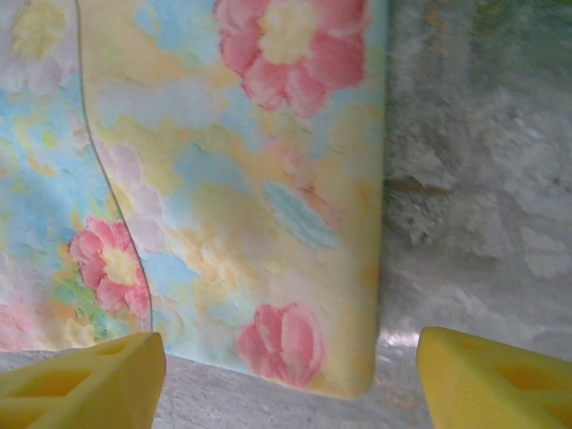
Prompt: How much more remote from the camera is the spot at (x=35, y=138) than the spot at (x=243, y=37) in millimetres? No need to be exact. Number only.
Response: 34

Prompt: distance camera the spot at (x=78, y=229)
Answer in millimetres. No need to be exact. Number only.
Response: 155

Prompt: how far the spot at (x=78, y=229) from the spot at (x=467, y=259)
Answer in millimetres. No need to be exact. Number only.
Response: 157

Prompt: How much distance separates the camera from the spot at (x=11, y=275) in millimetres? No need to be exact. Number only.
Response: 176

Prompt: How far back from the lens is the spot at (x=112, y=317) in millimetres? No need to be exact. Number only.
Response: 157

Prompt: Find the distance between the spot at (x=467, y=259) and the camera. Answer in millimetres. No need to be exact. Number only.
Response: 109

